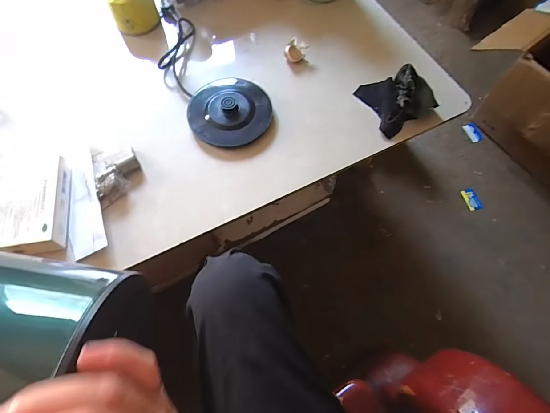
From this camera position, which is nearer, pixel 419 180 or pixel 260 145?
pixel 260 145

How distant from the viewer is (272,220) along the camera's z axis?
2.883 ft

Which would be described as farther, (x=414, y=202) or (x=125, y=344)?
(x=414, y=202)

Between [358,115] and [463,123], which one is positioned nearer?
[358,115]

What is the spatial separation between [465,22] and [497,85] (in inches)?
18.12

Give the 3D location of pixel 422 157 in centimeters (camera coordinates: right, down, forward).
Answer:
(49.5, -16.4, 111.7)

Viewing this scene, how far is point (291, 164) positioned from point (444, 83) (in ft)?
1.06

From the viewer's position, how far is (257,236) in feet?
2.87

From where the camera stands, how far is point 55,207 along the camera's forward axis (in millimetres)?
470

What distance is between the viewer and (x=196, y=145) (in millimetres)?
555

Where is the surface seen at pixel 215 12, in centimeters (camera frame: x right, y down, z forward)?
(-12.8, -41.9, 72.1)

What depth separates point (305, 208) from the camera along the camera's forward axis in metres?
0.90

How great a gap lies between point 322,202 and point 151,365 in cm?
77.0

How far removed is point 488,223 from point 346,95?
0.72m

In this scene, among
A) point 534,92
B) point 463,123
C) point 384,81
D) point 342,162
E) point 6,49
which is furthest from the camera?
point 463,123

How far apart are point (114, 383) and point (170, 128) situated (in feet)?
1.58

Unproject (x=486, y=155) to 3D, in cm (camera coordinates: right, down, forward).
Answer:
(71.5, -17.2, 113.0)

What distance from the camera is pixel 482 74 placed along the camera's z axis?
3.733ft

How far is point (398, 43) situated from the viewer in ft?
2.03

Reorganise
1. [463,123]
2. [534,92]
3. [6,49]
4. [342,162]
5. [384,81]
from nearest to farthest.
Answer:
[342,162], [384,81], [6,49], [534,92], [463,123]

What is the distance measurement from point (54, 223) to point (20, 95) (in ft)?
1.12

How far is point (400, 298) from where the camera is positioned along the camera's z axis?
0.95 meters

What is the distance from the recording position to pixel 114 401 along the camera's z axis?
0.16 m
